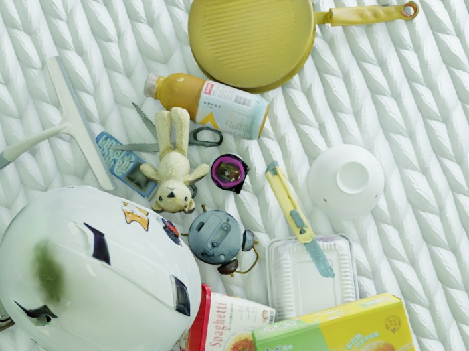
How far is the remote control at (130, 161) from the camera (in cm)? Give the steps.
Edge pixels: (95, 139), (157, 186)
Actual size across the view ≈ 12.2 cm
Apparent size = sqrt((157 - 95)^2 + (186 - 139)^2) = 78 px
Focal length ≈ 610 px
Depth = focal length * actual size / apparent size = 610 * 12.2 / 78 = 95.4 cm
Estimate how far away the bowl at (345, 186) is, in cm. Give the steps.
Edge pixels: (307, 181), (384, 181)
Actual size across the view ≈ 11.7 cm
Apparent size = 384 - 307 = 77 px
Depth = focal length * actual size / apparent size = 610 * 11.7 / 77 = 92.7 cm
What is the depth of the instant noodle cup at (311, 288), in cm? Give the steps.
Edge pixels: (267, 277), (356, 277)
Actual size across the view ≈ 13.3 cm
Apparent size = 356 - 267 = 89 px
Depth = focal length * actual size / apparent size = 610 * 13.3 / 89 = 91.2 cm
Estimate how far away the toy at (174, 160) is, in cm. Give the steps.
Edge pixels: (159, 111), (190, 213)
Actual size across the view ≈ 15.8 cm
Apparent size = sqrt((190 - 159)^2 + (213 - 111)^2) = 107 px
Depth = focal length * actual size / apparent size = 610 * 15.8 / 107 = 90.1 cm
